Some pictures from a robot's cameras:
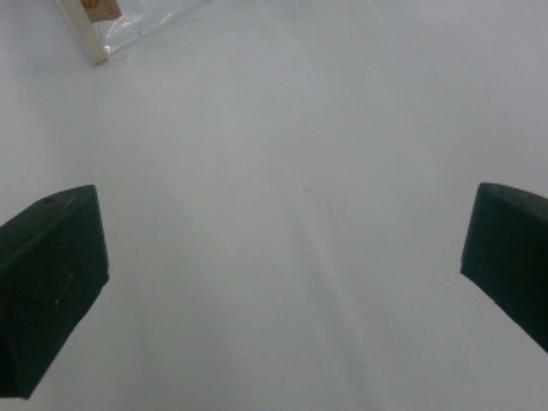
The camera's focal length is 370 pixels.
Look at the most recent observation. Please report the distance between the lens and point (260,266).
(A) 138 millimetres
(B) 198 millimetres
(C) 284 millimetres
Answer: B
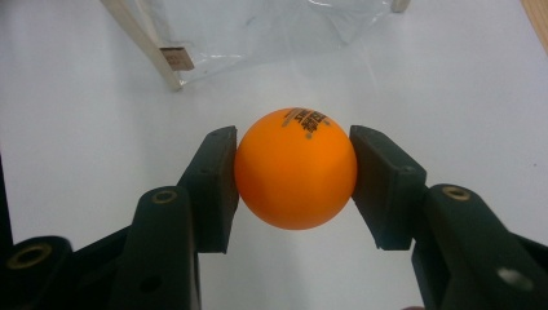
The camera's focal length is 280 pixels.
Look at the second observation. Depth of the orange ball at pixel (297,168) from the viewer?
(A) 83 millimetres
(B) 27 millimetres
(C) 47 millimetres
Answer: A
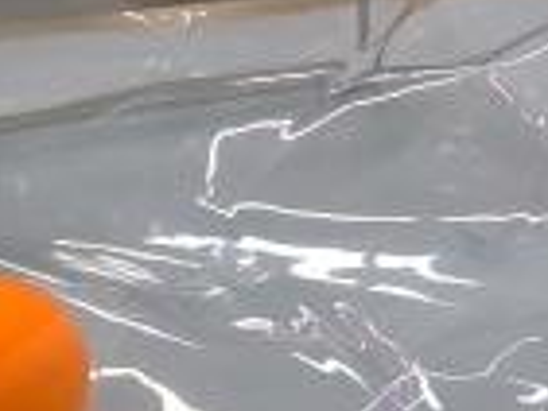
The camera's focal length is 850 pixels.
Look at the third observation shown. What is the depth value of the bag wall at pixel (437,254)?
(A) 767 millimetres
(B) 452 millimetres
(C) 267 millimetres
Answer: C
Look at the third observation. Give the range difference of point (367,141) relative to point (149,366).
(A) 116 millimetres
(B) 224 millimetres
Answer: A
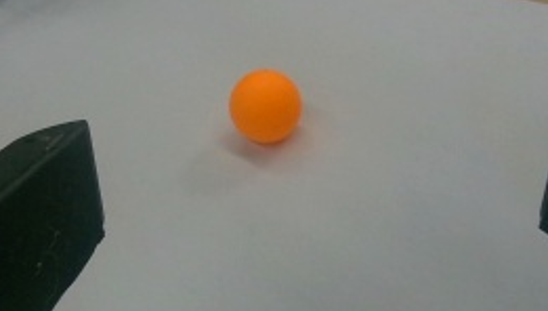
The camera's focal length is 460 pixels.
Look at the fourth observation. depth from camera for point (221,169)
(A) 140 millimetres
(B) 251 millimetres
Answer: B
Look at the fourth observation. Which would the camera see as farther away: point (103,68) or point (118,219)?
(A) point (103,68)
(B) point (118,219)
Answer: A
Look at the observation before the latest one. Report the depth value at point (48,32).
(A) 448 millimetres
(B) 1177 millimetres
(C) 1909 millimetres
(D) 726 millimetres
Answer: A
